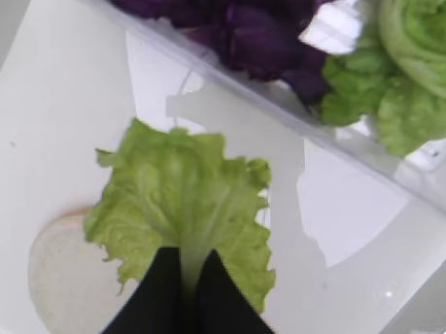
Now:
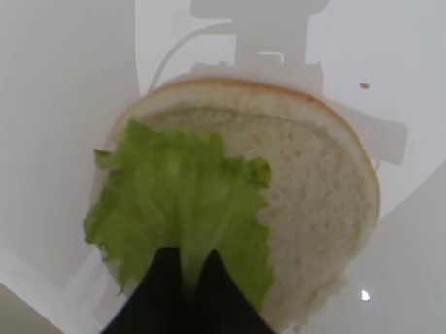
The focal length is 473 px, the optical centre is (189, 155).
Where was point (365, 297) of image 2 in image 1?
hidden
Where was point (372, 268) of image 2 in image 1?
hidden
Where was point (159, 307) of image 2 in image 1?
on the gripper
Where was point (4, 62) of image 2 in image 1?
out of view
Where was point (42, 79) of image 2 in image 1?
out of view
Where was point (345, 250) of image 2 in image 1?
hidden
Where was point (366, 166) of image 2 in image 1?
hidden
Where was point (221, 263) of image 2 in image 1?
on the gripper
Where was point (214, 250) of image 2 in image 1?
on the gripper
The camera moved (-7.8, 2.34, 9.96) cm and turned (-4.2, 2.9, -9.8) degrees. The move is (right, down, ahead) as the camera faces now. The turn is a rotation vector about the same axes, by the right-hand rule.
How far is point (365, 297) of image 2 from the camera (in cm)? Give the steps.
Match in image 1: hidden, so can't triangulate
Depth ≈ 16.5 cm
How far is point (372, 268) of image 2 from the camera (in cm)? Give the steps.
Match in image 1: hidden, so can't triangulate
Depth ≈ 16.1 cm
